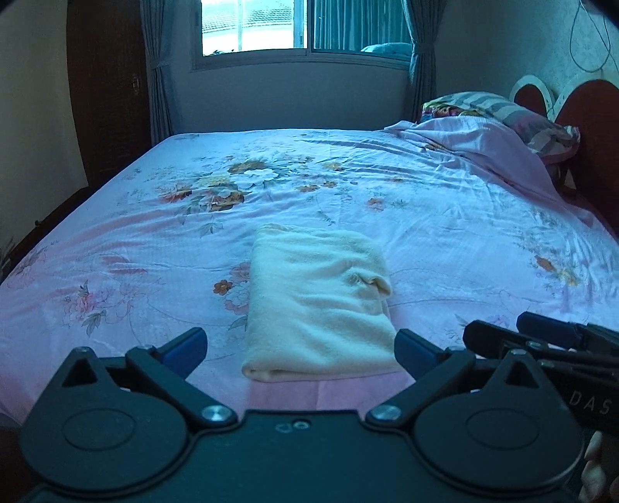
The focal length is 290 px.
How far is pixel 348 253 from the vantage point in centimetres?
44.0

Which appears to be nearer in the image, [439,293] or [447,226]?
[439,293]

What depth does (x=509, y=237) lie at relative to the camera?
1.810 ft

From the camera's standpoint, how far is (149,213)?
2.073 feet

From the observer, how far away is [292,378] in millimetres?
295

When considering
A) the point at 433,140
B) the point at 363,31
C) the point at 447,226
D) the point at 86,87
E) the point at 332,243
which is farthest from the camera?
the point at 363,31

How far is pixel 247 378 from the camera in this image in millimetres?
299

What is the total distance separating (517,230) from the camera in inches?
22.90

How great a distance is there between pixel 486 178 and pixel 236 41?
2.040m

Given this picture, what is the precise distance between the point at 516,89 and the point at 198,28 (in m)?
2.181

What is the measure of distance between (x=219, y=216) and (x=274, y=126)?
160.5cm

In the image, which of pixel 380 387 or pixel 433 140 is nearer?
pixel 380 387

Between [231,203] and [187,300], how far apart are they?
319 mm

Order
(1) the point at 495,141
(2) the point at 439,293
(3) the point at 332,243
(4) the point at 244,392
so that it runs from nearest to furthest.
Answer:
(4) the point at 244,392, (2) the point at 439,293, (3) the point at 332,243, (1) the point at 495,141

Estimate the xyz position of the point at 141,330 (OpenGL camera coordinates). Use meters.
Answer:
(-0.227, -0.096, -0.353)

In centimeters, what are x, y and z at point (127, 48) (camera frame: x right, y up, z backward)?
(-136.6, 167.0, -146.6)

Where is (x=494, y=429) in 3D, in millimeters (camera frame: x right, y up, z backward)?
(44, -38, -46)

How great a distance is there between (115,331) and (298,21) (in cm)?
234.7

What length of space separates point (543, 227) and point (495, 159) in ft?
1.103

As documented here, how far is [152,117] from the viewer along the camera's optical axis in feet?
5.695

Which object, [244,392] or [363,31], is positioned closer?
[244,392]

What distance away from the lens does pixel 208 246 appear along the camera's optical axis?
522 mm

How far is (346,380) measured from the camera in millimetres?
300
